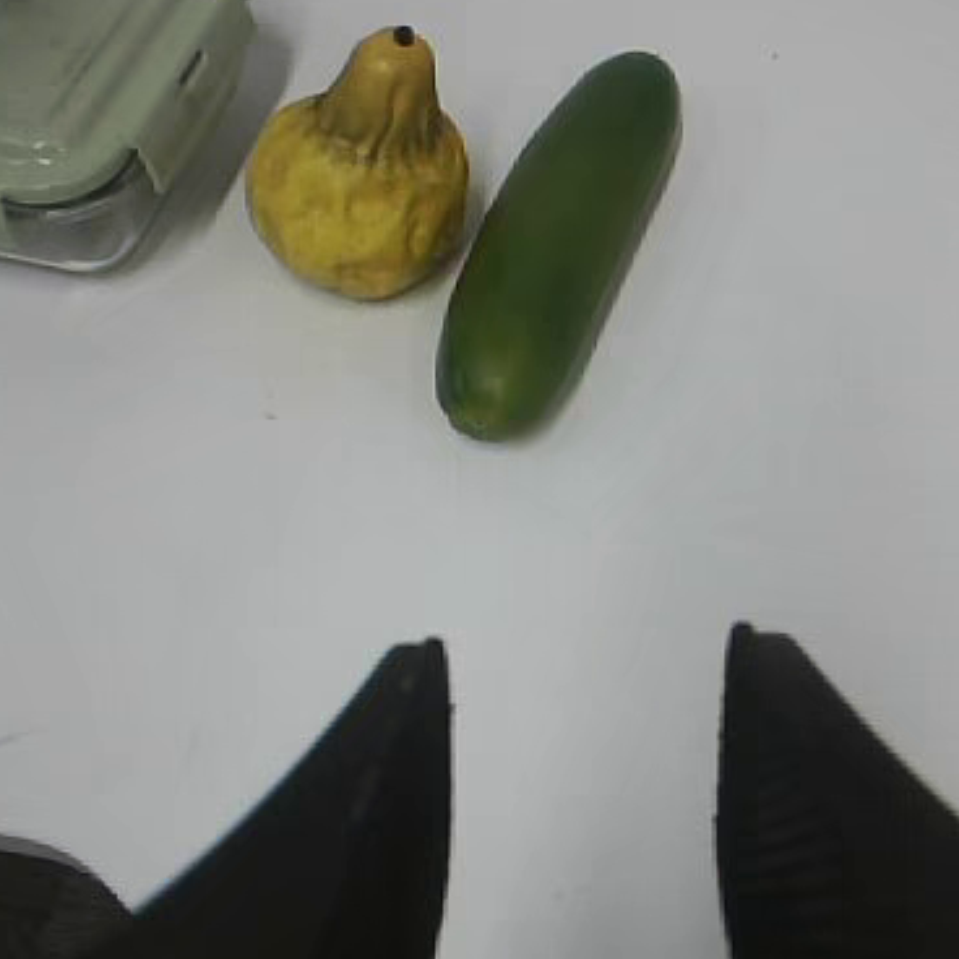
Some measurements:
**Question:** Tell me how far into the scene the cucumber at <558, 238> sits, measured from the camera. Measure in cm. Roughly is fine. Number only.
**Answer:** 41

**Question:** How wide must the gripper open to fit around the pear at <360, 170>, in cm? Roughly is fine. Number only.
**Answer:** 7

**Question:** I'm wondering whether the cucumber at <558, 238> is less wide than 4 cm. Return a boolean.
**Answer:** false

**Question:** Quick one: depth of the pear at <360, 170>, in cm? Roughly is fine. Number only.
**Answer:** 39

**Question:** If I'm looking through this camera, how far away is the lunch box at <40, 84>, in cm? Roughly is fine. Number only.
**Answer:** 40

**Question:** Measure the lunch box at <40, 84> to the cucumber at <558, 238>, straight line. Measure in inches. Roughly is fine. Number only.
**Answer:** 7

